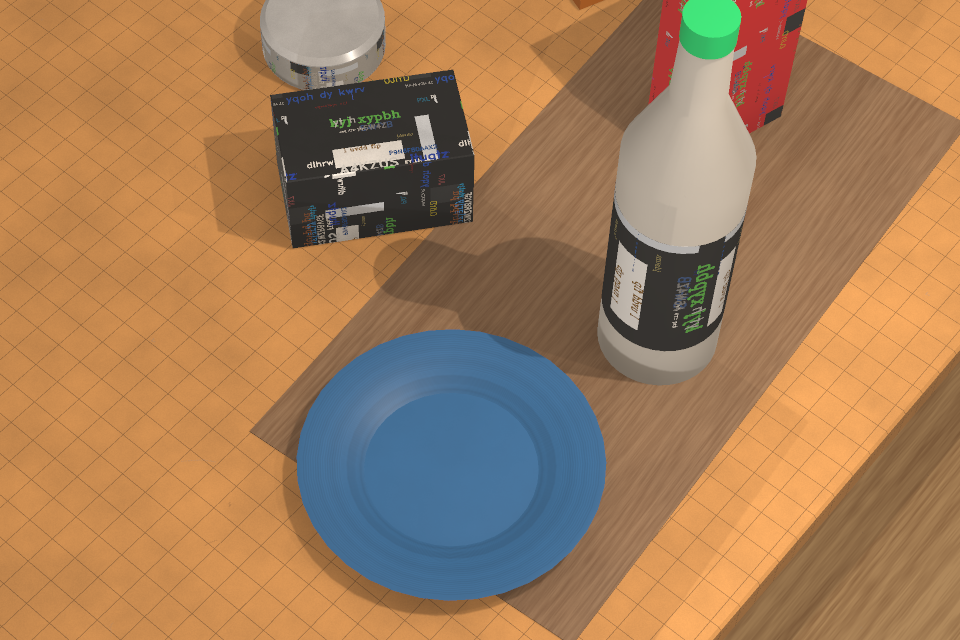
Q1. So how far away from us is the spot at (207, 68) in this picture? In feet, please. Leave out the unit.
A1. 4.6

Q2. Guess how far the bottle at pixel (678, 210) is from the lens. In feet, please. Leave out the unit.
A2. 3.7

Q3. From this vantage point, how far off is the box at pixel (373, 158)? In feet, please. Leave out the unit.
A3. 4.2

